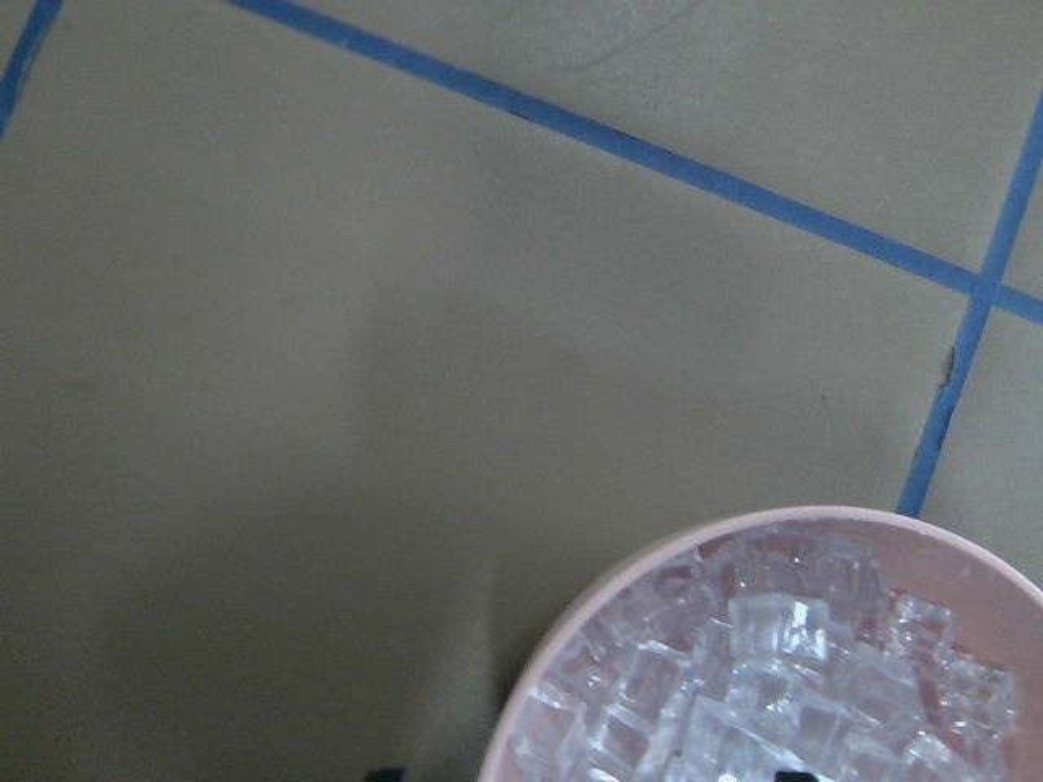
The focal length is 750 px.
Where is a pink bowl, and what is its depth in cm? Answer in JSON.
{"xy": [936, 566], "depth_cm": 24.3}
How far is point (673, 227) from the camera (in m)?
0.318
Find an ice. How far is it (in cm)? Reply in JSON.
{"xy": [773, 626], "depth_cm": 23.7}
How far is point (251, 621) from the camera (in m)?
0.302
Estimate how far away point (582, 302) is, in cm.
31.4
